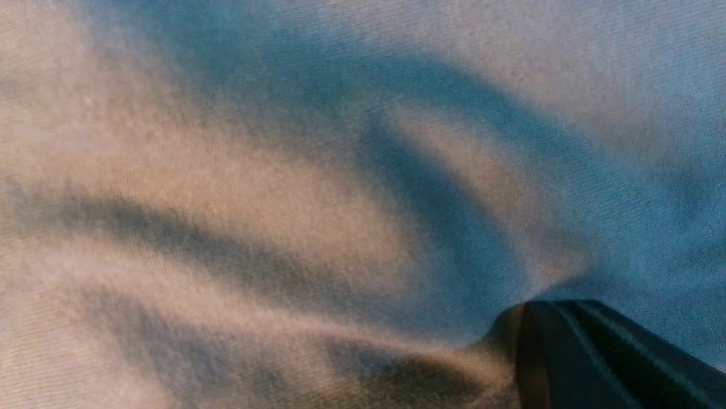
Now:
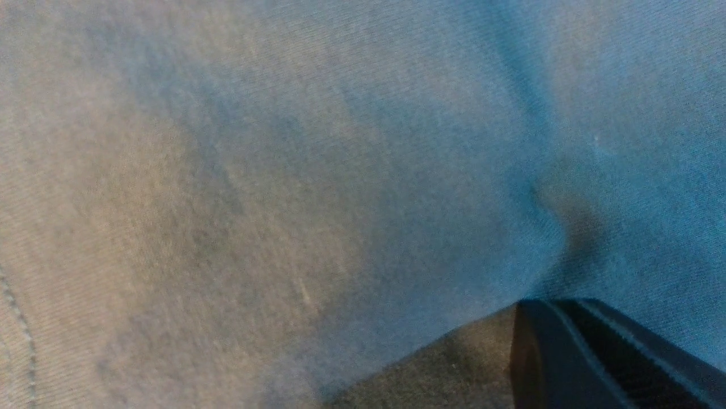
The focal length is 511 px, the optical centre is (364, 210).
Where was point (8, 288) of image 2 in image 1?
out of view
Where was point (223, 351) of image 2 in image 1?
out of view
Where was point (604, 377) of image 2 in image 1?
on the gripper
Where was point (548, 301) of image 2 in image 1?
on the gripper
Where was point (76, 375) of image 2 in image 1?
out of view
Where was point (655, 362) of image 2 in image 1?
on the gripper
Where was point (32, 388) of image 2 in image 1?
out of view
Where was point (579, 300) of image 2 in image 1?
on the gripper
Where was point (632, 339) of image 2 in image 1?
on the gripper
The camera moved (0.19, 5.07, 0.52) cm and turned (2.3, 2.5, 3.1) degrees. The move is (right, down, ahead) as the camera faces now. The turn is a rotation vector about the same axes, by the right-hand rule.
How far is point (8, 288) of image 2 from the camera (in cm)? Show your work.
Same point in image 1: out of view, so can't triangulate
Depth by eye ≈ 9.7 cm
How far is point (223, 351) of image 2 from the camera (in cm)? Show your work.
Same point in image 1: out of view, so can't triangulate
Depth by eye ≈ 10.3 cm
